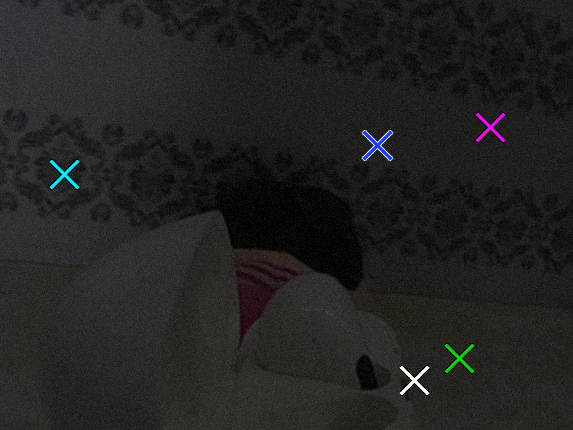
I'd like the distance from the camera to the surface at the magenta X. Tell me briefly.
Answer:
Around 54.9cm.
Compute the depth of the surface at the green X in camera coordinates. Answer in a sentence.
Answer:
It's roughly 51.1cm from the lens.
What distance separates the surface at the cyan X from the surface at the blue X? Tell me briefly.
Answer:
Estimated: 22.2cm.
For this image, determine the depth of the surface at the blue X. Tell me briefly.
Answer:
About 53.0cm from the camera.
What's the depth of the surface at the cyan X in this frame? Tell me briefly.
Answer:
47.7cm, roughly.
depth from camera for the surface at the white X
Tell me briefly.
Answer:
Looks like 47.1cm.
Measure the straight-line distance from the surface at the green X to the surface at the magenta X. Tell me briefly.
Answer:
Around 17.8cm.
